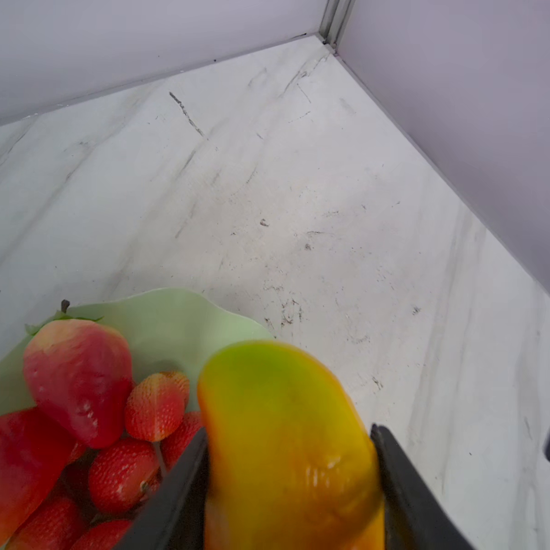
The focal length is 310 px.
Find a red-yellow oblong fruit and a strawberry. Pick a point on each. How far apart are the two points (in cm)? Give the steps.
Red-yellow oblong fruit: pixel (294, 491), depth ~ 6.6 cm
Strawberry: pixel (154, 405), depth ~ 18.9 cm
Difference in the image plane ~ 9.2 cm
Depth difference = 18.9 - 6.6 = 12.3 cm
Total distance = sqrt(difference in the image plane**2 + depth difference**2) = sqrt(9.2**2 + 12.3**2) = 15.4 cm
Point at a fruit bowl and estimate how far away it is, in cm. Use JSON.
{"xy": [172, 325], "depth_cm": 24.4}
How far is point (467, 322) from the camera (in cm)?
37.7
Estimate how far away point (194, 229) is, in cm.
32.6
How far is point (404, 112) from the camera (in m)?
0.54
